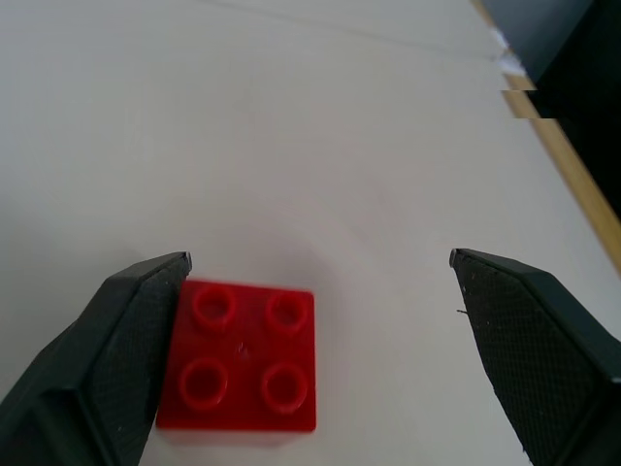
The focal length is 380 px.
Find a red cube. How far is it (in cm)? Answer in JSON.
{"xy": [244, 356], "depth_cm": 8.7}
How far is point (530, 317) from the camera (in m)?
0.069
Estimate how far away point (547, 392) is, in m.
0.064
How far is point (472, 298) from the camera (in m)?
0.093
